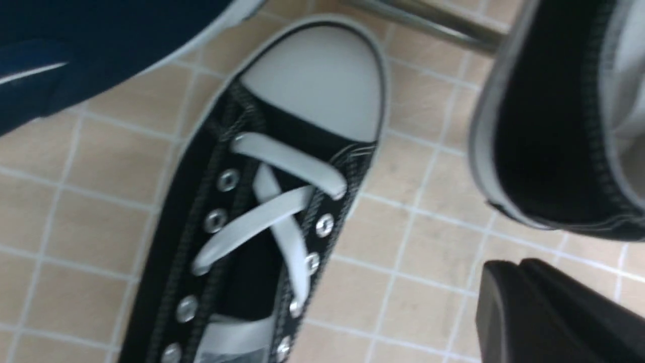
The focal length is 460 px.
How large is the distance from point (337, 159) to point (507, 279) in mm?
121

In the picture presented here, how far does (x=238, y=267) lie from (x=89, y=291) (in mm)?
113

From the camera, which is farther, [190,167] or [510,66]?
[190,167]

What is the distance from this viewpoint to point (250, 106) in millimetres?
204

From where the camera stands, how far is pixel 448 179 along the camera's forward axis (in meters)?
0.281

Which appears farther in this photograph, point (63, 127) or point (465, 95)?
point (465, 95)

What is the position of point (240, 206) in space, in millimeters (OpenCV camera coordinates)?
(-39, 7, 194)

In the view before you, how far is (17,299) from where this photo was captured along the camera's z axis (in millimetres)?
243

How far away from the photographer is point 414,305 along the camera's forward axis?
28.3 cm

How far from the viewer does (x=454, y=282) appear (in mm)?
286

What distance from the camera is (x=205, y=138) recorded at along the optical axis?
0.202 m

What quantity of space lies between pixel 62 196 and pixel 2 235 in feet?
0.118

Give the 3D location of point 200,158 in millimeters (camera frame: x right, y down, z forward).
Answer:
(-57, -14, 199)

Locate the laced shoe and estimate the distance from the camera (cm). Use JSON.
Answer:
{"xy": [282, 201], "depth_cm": 19.3}

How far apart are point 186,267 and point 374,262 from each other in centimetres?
12.4

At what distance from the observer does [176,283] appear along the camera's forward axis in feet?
0.614

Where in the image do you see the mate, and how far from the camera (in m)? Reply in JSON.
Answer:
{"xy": [550, 125], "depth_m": 0.133}

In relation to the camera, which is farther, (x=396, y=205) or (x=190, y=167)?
(x=396, y=205)

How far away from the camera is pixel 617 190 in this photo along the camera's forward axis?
124mm
